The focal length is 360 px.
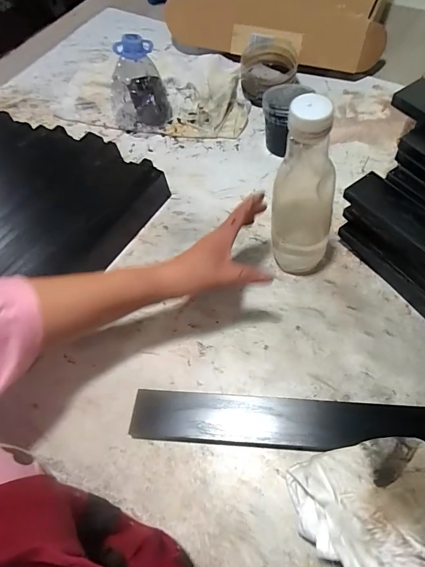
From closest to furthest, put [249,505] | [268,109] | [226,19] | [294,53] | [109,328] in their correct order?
[249,505]
[109,328]
[268,109]
[294,53]
[226,19]

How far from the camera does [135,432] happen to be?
411 millimetres

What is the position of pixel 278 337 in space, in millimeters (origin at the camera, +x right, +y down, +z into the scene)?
(89, 71, 454)

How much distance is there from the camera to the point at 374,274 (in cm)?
47.9

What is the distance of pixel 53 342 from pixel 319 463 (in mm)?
288

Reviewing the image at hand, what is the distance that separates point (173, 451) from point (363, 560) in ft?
0.701

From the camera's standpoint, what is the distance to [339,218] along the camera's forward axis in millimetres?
535

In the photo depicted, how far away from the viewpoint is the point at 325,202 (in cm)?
40.9

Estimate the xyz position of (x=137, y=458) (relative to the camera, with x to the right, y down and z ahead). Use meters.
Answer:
(-0.077, 0.194, 0.406)

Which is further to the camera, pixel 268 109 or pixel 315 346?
pixel 268 109

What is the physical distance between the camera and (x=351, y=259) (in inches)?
19.56

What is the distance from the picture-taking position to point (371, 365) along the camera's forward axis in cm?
41.4

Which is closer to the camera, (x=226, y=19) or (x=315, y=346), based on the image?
(x=315, y=346)

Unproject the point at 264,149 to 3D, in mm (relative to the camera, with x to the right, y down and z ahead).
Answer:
(97, -231, 636)

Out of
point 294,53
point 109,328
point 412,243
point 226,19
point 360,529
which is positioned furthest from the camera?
point 226,19

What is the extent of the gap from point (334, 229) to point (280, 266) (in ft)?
0.345

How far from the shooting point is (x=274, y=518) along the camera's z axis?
354 millimetres

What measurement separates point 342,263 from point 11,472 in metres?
0.428

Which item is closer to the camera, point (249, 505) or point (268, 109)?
point (249, 505)

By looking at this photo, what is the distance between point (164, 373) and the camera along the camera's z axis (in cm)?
45.2

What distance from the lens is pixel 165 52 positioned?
846mm

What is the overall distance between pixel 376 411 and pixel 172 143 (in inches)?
22.00

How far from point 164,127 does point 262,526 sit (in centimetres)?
65.0
